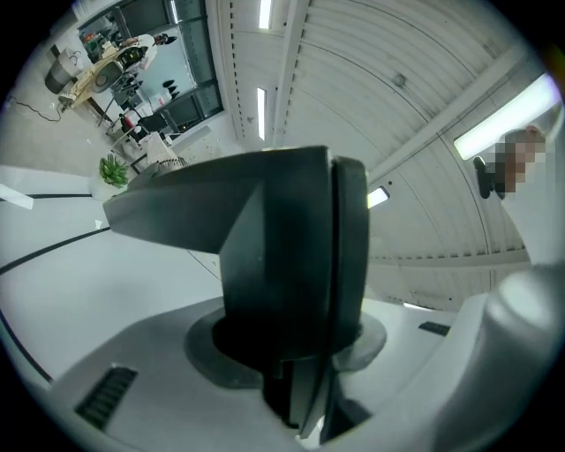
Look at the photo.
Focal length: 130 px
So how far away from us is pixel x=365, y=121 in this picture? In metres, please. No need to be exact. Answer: 1.33
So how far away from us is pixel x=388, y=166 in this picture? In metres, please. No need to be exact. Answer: 1.39
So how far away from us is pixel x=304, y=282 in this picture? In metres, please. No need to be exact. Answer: 0.08
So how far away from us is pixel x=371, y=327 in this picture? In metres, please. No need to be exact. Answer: 0.08
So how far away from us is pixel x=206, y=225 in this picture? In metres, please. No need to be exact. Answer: 0.08
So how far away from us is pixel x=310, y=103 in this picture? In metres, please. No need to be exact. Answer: 1.70
